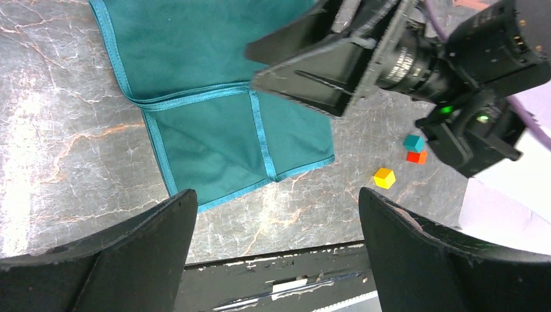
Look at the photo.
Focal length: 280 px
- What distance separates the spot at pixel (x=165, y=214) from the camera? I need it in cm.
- 10.6 cm.
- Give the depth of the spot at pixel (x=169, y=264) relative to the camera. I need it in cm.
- 11.0 cm.
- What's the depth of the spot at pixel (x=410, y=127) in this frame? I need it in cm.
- 55.2 cm.
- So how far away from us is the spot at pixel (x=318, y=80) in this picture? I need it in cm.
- 21.6 cm.
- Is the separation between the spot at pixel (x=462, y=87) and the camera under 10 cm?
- No.
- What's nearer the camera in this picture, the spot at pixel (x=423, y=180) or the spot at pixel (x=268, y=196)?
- The spot at pixel (x=268, y=196).
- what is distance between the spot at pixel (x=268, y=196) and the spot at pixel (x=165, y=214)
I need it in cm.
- 28.6 cm.
